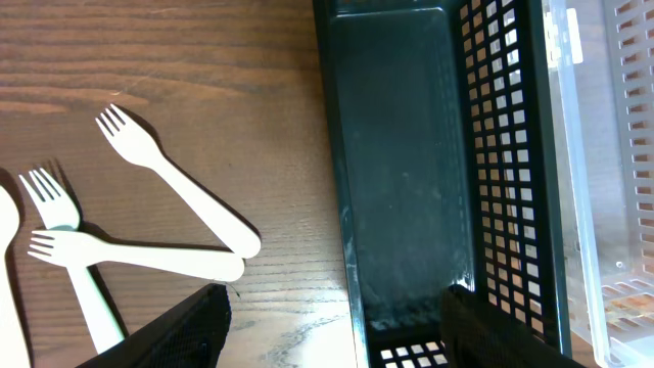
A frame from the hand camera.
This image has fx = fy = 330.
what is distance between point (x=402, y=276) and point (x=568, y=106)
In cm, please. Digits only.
16.6
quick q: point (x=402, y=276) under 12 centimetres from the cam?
no
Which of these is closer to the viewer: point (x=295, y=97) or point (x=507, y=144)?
point (x=507, y=144)
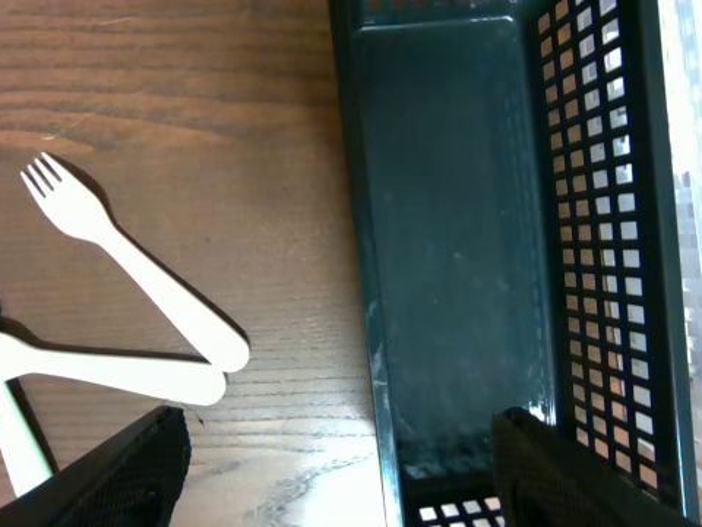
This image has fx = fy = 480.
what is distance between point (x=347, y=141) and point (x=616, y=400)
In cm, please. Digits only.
17.5
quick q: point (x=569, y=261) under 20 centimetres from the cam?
no
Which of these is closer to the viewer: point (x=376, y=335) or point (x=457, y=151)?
point (x=376, y=335)
